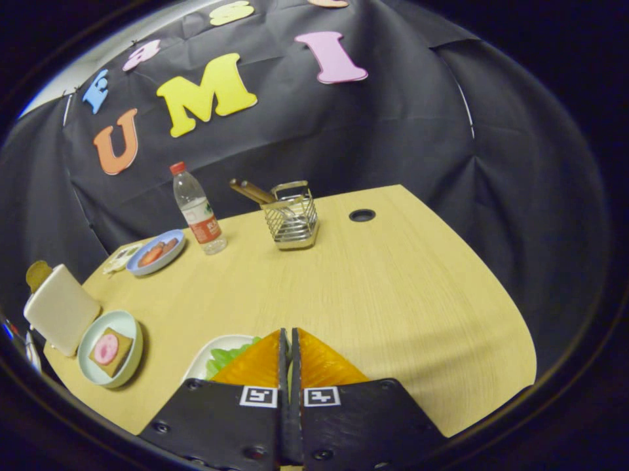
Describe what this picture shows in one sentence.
A black gripper with orange fingers reaches over a light wooden table holding dishes of food-like items, a bottle, a toaster-like object and a metal basket, with colourful letters on a dark cloth behind.
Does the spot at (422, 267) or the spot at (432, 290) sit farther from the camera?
The spot at (422, 267)
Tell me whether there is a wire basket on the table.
Yes, there is one.
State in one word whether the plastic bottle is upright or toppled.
Upright
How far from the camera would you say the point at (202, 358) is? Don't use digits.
Eighteen centimetres
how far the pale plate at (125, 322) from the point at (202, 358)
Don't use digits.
Twenty-three centimetres
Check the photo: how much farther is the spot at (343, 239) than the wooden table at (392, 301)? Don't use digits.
Fifteen centimetres
